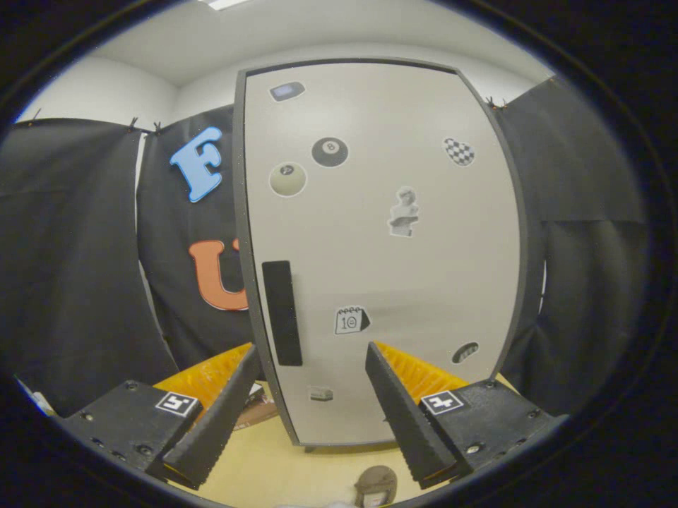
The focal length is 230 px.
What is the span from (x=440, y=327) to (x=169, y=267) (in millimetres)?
967

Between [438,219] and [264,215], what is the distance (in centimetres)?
23.3

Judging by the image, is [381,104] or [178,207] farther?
[178,207]

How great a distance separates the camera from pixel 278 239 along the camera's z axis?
291 millimetres

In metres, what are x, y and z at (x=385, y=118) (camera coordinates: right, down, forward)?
(0.076, -0.222, 0.267)

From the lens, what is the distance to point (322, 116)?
0.268 metres

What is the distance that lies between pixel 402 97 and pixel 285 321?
0.434 meters

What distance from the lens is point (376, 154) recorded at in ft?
0.900

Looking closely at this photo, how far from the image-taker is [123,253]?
2.080 feet

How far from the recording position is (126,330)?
0.578 m

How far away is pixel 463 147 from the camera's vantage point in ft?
0.880

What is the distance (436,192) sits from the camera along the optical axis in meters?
0.279

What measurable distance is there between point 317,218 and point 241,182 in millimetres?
122

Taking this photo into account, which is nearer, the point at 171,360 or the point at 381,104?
the point at 381,104

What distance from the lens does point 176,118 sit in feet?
2.764

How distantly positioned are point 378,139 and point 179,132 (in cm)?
109.2

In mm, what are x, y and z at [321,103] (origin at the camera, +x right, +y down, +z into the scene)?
(-15, -258, 266)

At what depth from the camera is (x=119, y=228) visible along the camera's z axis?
616 millimetres

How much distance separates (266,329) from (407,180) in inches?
12.28

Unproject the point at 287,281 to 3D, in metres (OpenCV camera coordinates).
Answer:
(-0.069, 0.042, 0.297)
